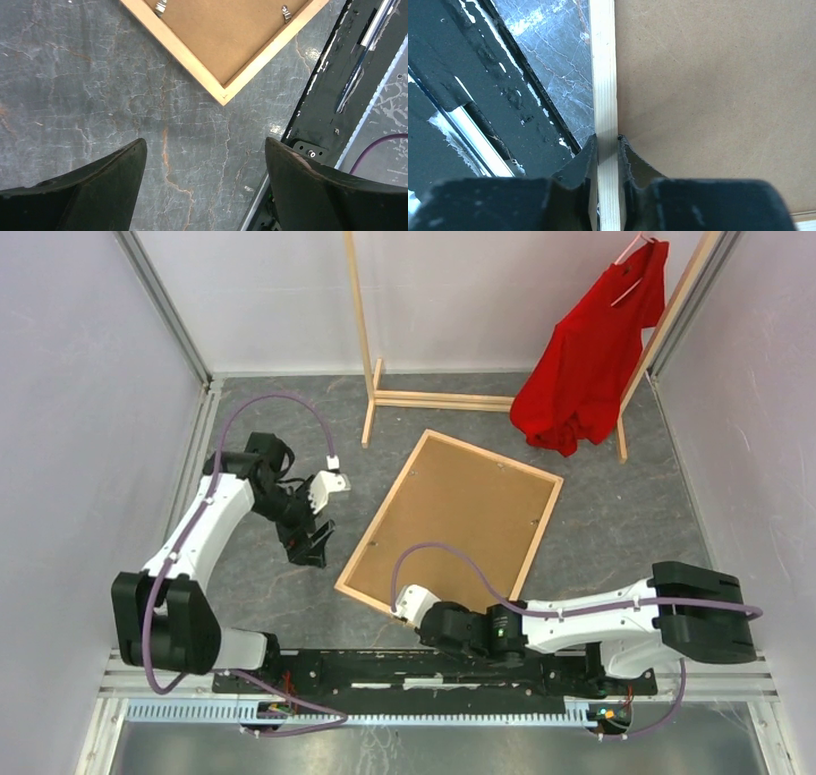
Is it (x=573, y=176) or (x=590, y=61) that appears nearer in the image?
(x=573, y=176)

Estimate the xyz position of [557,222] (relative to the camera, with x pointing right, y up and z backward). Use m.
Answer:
(-0.010, -0.020, -0.039)

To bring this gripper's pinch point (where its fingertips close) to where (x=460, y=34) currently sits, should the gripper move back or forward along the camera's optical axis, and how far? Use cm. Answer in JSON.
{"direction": "back", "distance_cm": 1.9}

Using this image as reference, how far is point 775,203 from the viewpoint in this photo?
3.1 centimetres

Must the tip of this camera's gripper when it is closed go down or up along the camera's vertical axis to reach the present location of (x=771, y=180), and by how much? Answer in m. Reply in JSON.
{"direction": "down", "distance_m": 0.039}

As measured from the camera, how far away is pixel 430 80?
5.23 inches

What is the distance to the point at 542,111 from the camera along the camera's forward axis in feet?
0.49

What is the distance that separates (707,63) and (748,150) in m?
0.08

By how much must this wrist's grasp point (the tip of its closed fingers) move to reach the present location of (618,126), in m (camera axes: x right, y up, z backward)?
(0.007, 0.009, -0.005)

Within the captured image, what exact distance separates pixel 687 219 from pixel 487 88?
5.87 inches

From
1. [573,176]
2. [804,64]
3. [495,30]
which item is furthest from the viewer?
[804,64]

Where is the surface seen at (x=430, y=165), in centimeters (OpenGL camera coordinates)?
(-12.7, -3.4, -14.5)

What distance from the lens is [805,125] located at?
0.554 ft

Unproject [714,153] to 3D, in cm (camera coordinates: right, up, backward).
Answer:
(8.5, -3.0, -16.8)

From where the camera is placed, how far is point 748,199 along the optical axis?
0.03m

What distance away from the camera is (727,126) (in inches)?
6.40

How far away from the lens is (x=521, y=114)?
147 mm

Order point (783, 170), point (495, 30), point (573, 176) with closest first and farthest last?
point (573, 176)
point (495, 30)
point (783, 170)

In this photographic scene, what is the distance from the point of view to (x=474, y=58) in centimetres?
13.4

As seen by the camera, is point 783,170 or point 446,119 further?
point 783,170

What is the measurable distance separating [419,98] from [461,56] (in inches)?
1.52

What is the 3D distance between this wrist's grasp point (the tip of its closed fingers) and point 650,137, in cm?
3.3

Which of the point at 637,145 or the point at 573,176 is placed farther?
the point at 637,145

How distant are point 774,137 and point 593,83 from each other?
15.4 cm

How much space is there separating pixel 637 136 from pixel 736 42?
3.80 inches

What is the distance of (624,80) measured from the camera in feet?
0.48

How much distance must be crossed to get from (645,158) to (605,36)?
0.09m
